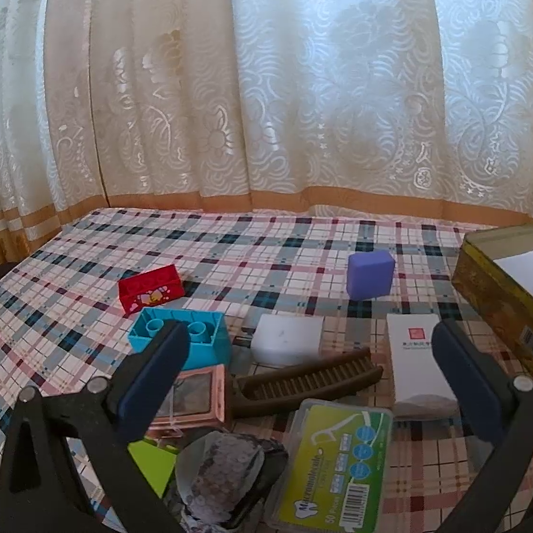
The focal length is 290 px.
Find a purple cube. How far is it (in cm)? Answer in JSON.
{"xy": [369, 271], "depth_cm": 24.7}
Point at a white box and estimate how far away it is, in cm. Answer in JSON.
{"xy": [422, 391], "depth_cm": 14.4}
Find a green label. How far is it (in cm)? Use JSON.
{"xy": [332, 486], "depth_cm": 9.8}
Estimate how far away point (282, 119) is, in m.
0.357
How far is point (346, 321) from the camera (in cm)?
23.5
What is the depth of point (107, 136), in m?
0.401
